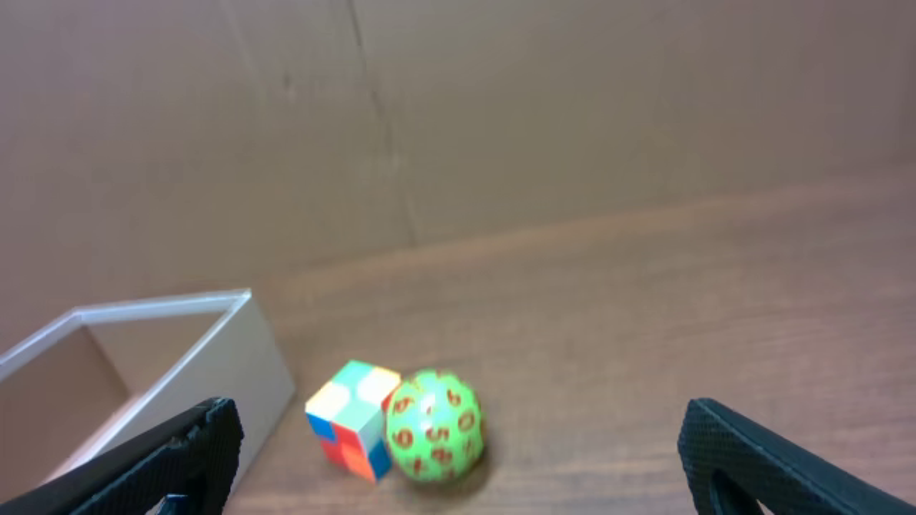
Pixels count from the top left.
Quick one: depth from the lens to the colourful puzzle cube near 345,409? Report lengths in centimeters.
30.6 cm.
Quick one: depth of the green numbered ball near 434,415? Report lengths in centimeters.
27.3 cm.
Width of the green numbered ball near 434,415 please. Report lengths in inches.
About 2.3 in.
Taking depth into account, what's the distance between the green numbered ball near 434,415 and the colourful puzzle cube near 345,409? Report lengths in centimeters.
6.9 cm
